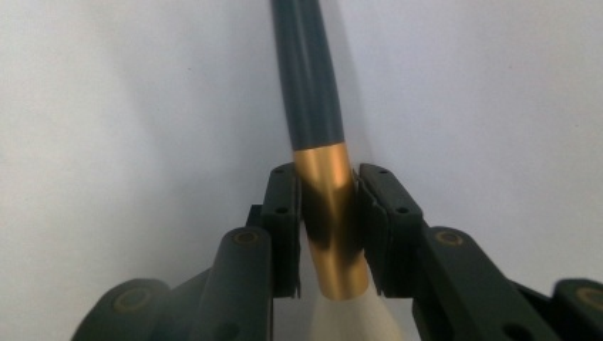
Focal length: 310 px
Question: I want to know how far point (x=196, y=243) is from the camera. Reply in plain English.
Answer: 113 millimetres or so.

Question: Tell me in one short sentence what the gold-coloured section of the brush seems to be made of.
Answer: It seems to be made of shiny metal.

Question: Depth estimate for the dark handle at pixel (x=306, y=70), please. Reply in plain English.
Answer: 81 millimetres.

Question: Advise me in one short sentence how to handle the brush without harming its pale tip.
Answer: Hold it by its rigid part and avoid pressing or bending the soft tip.

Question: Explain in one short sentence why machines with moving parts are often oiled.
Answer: Oil reduces friction, so the parts move smoothly and wear out more slowly.

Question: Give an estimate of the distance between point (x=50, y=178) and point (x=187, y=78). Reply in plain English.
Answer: They're about 62 millimetres apart.

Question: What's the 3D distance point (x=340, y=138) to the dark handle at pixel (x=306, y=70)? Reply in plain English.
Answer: My estimate is 20 millimetres.

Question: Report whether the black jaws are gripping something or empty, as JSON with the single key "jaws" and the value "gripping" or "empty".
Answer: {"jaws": "gripping"}

